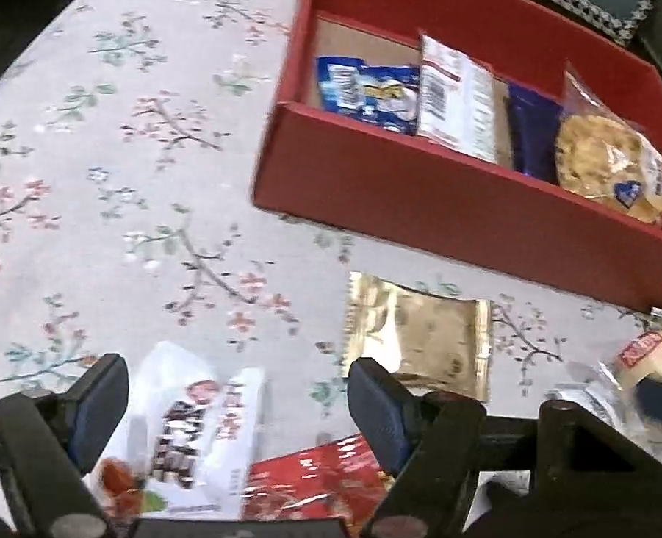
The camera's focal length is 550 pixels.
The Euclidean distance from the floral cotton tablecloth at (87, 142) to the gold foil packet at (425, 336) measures 0.193 m.
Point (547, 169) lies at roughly 0.327 m from the camera.
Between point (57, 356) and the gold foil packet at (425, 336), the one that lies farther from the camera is the gold foil packet at (425, 336).
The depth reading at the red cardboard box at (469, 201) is 0.246 m.
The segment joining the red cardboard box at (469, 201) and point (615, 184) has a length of 0.116 m.
